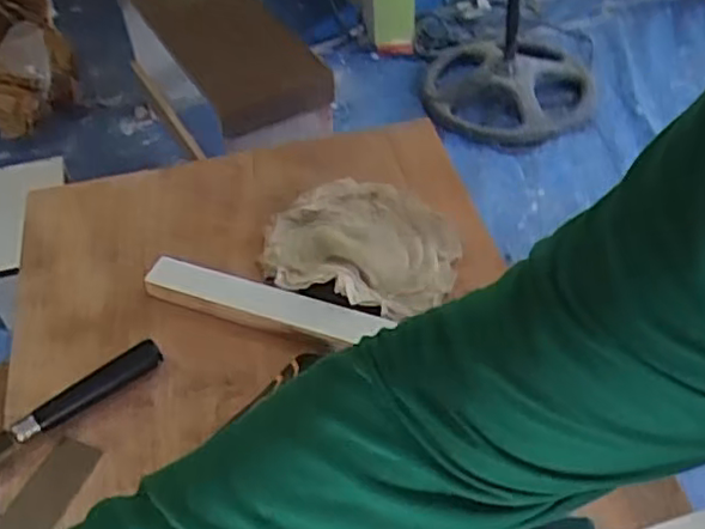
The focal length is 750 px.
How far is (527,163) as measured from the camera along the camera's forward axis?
6.142 ft

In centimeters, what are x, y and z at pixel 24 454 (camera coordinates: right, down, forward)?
(-25.4, 14.7, 58.2)

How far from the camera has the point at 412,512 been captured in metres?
0.338

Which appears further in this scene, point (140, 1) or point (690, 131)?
point (140, 1)

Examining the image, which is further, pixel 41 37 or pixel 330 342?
pixel 41 37

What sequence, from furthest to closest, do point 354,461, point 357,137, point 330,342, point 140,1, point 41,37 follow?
point 41,37 → point 140,1 → point 357,137 → point 330,342 → point 354,461

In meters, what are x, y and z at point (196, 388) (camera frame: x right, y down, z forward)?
(-0.130, 0.104, 0.629)

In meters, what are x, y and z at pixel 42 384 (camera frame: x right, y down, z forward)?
(-0.270, 0.105, 0.653)

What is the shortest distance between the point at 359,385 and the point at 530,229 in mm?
1490

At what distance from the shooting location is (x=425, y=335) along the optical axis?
0.344 meters

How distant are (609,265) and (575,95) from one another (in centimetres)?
193.8

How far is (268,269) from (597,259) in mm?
472

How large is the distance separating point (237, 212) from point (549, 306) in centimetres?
55.6

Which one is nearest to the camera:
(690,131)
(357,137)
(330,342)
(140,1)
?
(690,131)

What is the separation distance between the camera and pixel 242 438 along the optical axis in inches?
13.95

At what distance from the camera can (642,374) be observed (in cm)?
25.2

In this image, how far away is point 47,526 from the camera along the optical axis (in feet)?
1.875

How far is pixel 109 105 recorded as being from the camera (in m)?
2.306

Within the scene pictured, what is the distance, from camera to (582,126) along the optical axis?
1.928 metres

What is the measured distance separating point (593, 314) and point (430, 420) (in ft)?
0.321

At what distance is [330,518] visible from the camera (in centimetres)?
34.4

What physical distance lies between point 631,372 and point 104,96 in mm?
2301
